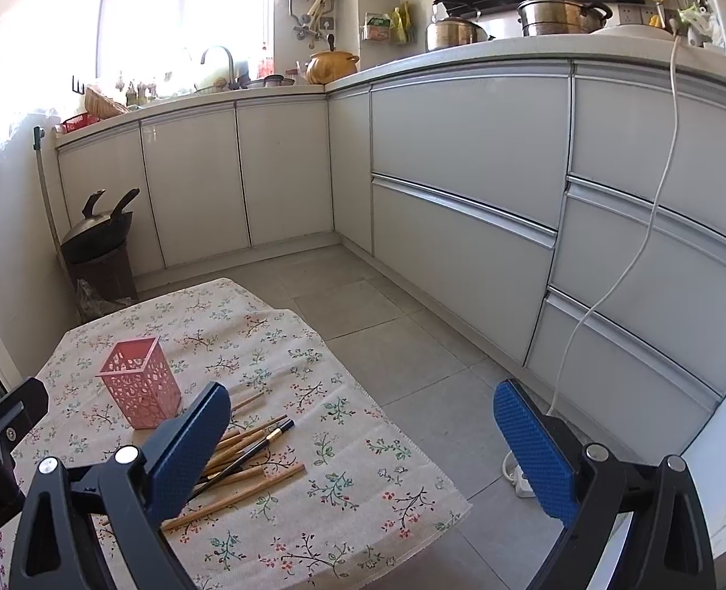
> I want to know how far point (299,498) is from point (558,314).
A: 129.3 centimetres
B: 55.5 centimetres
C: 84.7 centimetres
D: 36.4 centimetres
B
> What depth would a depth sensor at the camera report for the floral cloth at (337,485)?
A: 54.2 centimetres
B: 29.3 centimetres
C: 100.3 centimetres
B
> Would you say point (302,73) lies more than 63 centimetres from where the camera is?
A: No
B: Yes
B
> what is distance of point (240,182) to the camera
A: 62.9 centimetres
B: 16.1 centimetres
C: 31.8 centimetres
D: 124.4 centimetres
D
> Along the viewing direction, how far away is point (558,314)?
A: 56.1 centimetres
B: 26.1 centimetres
A
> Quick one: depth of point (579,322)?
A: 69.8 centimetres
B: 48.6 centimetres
B
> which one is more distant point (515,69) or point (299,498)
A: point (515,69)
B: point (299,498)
A
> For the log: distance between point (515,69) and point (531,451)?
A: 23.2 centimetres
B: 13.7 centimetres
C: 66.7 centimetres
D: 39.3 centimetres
C
